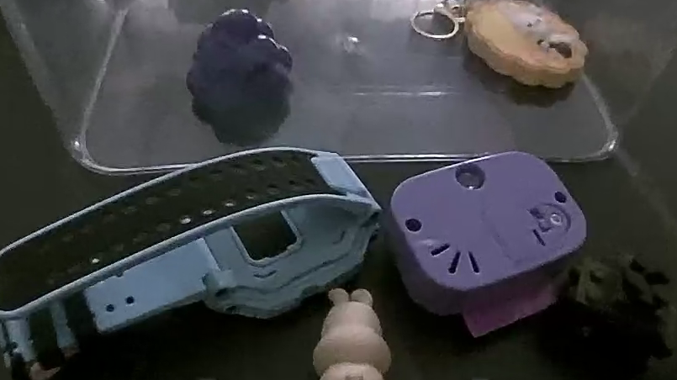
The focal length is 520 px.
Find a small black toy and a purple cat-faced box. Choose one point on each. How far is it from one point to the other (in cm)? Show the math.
Small black toy: at (616, 295), depth ≈ 12.9 cm
Purple cat-faced box: at (482, 228), depth ≈ 13.5 cm
Gap in the image plane ≈ 4.3 cm
Depth gap = 13.5 − 12.9 = 0.6 cm
Total distance = √(gap in the image plane² + depth gap²) = √(4.3² + 0.6²) = 4.3 cm
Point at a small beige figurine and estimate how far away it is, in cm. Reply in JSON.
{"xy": [351, 366], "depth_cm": 12.4}
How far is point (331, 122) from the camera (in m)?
0.164
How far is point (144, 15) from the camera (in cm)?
11.7
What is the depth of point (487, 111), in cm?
16.2
